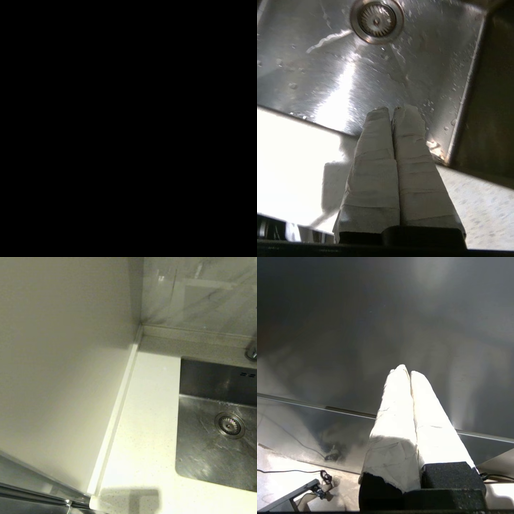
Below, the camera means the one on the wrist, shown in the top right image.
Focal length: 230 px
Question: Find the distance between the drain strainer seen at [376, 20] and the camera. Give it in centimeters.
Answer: 50.2

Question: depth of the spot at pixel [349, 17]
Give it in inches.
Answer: 19.3

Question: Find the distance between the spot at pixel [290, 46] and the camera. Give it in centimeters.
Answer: 46.3

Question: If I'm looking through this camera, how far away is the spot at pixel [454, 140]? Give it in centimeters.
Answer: 48.4

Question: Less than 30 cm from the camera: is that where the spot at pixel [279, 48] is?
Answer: no

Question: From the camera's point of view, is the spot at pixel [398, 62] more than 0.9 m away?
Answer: no

